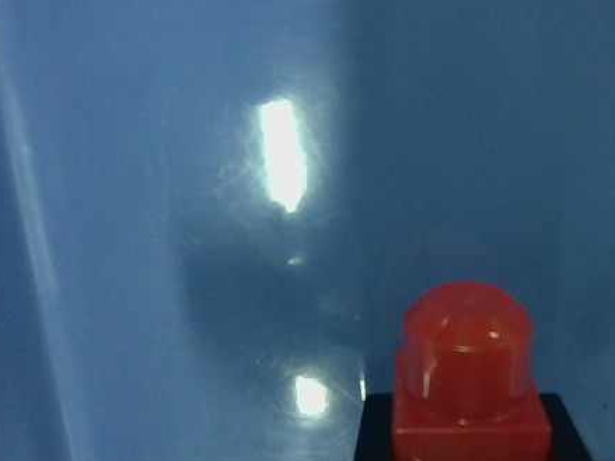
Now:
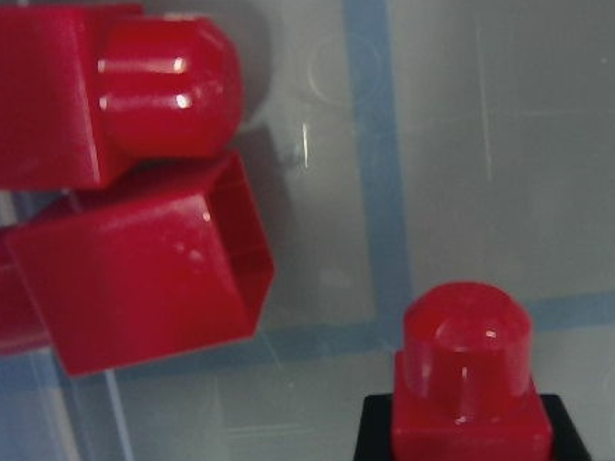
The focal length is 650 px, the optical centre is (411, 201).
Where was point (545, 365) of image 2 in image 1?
out of view
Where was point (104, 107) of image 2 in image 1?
out of view
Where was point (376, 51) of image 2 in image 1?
out of view
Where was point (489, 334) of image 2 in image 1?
moved
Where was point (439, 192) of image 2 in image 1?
out of view
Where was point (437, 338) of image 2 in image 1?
moved
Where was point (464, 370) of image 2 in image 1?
moved
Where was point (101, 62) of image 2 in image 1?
out of view
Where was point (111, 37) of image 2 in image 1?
out of view
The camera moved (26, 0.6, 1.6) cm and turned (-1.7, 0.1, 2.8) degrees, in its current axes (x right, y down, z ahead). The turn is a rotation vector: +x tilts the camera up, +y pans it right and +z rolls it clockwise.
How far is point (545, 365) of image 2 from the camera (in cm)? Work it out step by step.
Same point in image 1: out of view, so can't triangulate
Depth by eye ≈ 17.9 cm
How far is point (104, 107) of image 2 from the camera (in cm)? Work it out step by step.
Same point in image 1: out of view, so can't triangulate
Depth by eye ≈ 11.3 cm
